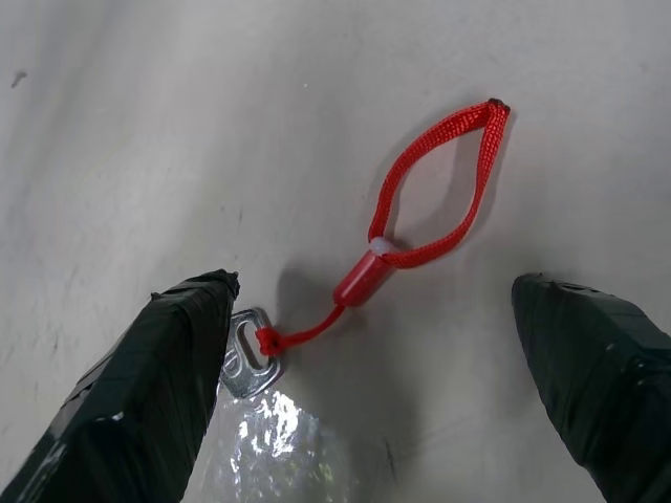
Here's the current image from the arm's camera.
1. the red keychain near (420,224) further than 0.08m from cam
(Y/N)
Y
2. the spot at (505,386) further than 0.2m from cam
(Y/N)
N
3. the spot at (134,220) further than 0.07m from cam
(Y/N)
Y
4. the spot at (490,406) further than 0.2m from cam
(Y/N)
N
